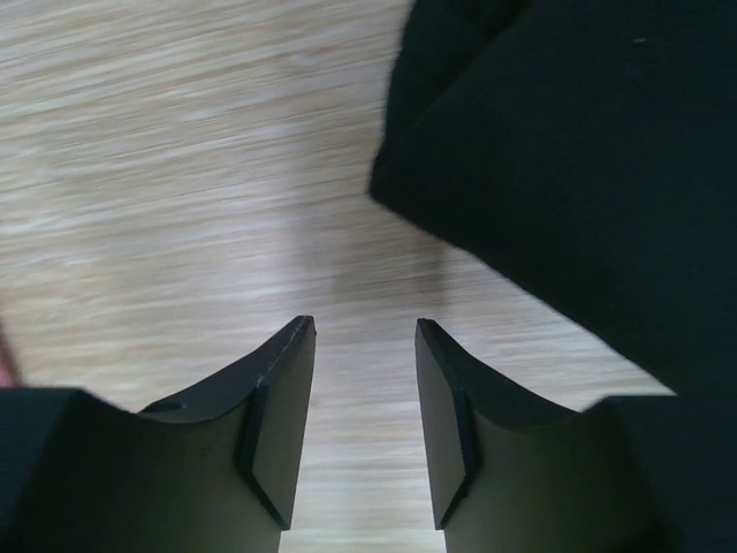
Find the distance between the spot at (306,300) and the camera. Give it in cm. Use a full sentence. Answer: Along the camera's viewing axis, the spot at (306,300) is 16.6 centimeters out.
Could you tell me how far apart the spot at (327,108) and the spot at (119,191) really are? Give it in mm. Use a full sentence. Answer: The distance separating the spot at (327,108) and the spot at (119,191) is roughly 83 millimeters.
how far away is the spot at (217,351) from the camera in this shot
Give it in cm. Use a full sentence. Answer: From where the picture was taken, the spot at (217,351) is about 18.1 centimeters away.
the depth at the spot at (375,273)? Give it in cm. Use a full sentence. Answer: The camera sees the spot at (375,273) at a depth of 15.9 centimeters.
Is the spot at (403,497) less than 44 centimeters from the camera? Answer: Yes.
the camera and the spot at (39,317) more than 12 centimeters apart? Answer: Yes.
